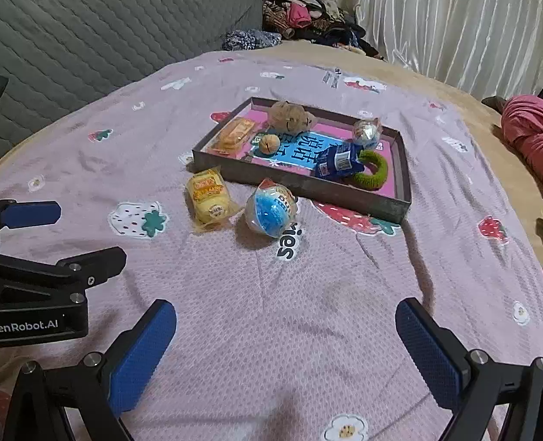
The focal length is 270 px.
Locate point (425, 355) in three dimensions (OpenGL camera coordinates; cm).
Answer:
(5.6, -4.9, -7.7)

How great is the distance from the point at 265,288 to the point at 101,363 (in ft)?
0.585

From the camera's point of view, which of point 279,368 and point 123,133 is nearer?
point 279,368

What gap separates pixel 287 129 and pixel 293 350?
1.179 feet

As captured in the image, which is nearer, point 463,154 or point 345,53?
point 463,154

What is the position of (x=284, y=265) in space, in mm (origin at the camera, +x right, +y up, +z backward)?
(13, -43, -256)

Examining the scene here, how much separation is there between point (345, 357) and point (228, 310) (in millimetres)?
104

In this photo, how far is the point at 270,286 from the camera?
235mm

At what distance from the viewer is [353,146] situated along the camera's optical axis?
1.175 feet

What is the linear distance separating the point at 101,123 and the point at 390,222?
563 mm

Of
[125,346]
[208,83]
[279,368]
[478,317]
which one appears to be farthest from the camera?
[208,83]

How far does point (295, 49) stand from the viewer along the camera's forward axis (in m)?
1.203

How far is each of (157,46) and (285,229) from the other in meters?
0.905

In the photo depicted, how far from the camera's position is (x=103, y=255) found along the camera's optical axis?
5.34 inches

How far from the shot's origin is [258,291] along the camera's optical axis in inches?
9.08

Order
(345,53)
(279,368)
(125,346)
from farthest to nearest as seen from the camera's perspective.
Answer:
(345,53)
(279,368)
(125,346)

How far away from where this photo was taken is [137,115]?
1.577ft

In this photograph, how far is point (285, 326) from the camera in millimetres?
206

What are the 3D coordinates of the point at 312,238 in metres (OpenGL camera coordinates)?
(0.044, -0.020, -0.288)

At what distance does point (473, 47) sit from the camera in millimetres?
1601

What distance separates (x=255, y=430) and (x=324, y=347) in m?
0.087

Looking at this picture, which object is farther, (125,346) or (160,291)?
(160,291)

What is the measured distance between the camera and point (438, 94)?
928 millimetres
